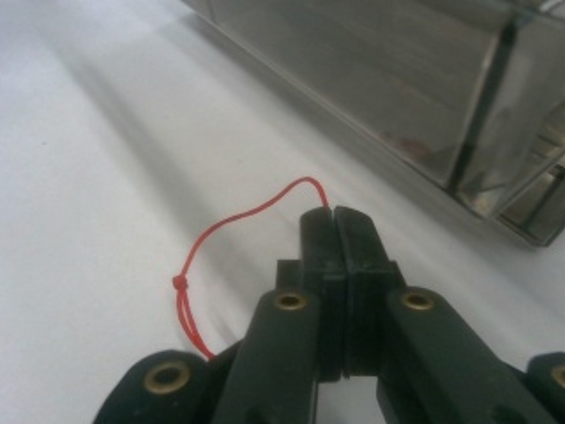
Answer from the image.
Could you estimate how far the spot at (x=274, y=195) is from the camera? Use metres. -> It's about 0.16 m away.
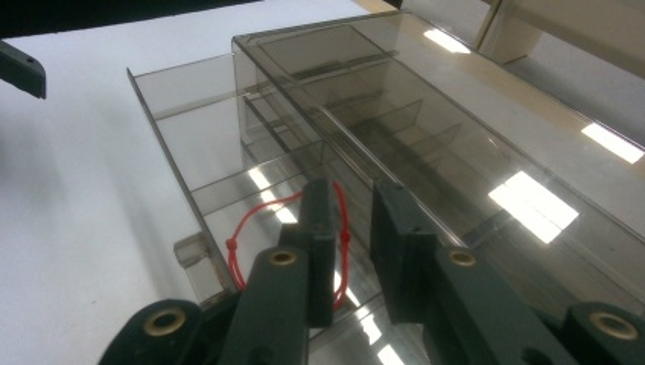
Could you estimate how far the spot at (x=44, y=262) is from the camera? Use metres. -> It's about 0.20 m away.
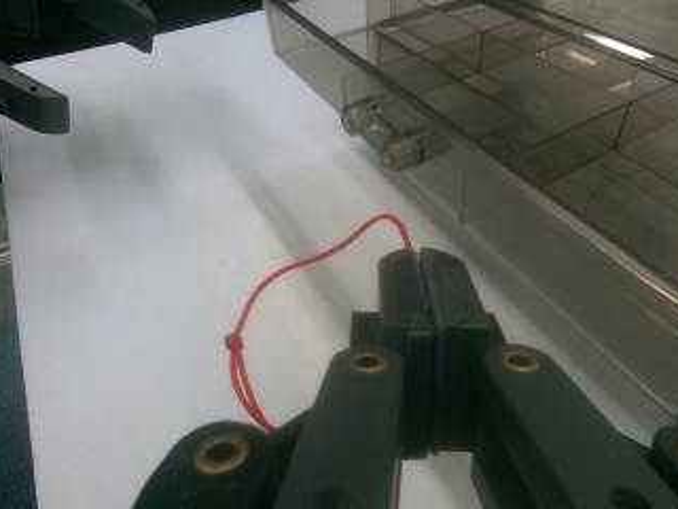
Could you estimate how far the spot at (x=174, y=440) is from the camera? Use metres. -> It's about 0.17 m away.
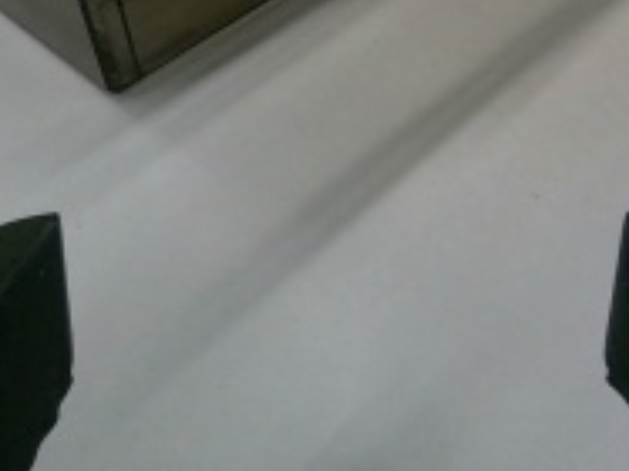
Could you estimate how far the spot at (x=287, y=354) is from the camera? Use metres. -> It's about 0.17 m away.
